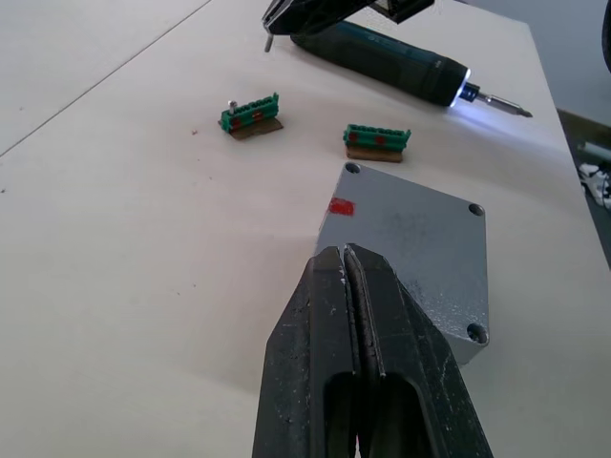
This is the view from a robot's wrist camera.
Prompt: Out of pixel (364, 170) and pixel (419, 106), which is closer in?
Response: Pixel (364, 170) is in front.

Prompt: Out of pixel (364, 339) and pixel (153, 314), which is closer in?
Response: Pixel (364, 339) is in front.

Prompt: Out of pixel (426, 276) and pixel (139, 72), which is closer in?
Response: Pixel (426, 276) is in front.

